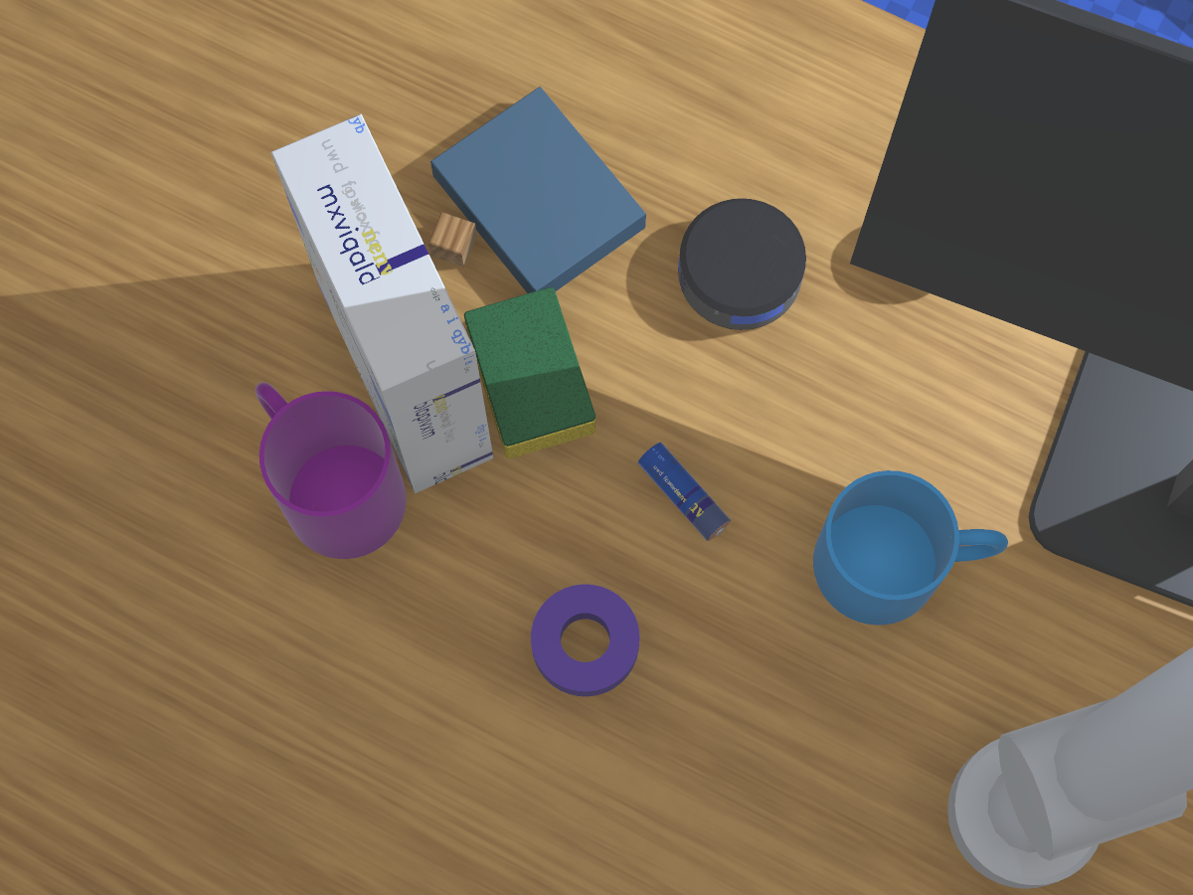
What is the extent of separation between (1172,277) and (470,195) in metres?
0.495

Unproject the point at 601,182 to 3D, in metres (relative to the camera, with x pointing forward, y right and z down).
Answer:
(1.363, 0.004, -0.181)

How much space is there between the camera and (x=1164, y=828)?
1264 mm

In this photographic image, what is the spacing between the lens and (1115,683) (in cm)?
129.0

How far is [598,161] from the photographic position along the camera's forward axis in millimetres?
1367

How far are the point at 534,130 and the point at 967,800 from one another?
0.532 metres

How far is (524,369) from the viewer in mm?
1314

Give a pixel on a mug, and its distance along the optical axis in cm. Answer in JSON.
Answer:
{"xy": [892, 547], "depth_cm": 131.2}

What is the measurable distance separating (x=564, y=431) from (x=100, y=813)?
0.383 metres

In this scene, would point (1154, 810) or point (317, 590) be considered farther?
point (317, 590)

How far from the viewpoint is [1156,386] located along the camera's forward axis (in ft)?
4.390

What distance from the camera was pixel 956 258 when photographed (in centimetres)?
115.2

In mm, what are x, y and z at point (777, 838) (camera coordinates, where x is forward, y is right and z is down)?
(1262, 115, 247)

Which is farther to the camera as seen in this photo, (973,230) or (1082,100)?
(973,230)

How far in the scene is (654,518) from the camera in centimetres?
132.2

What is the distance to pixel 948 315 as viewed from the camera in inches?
53.67

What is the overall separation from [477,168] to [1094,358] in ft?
1.431

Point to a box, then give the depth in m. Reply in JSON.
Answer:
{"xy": [388, 301], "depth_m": 1.134}
